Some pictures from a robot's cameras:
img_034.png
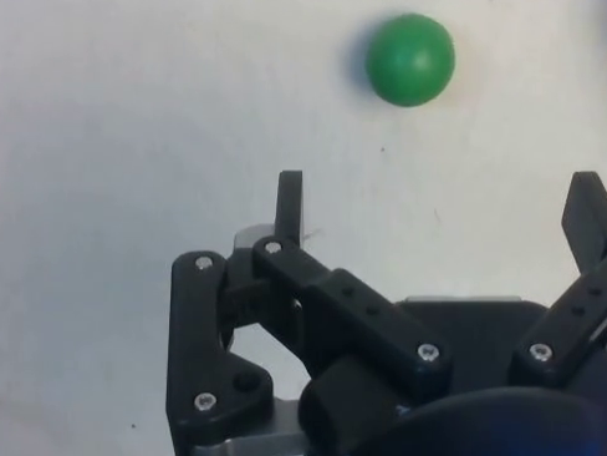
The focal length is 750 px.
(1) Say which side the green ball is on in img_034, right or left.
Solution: right
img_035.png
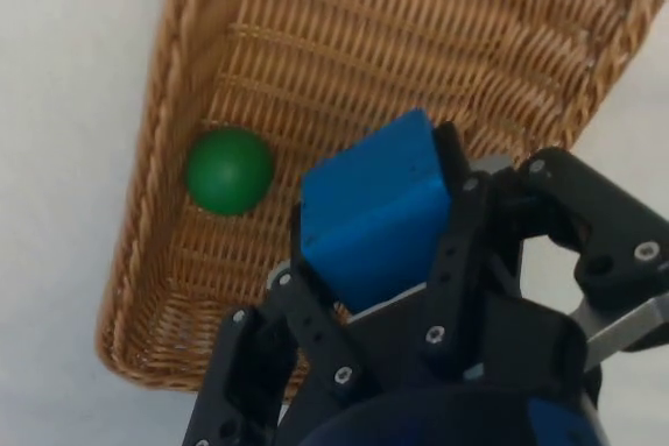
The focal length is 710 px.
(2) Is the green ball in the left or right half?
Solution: left
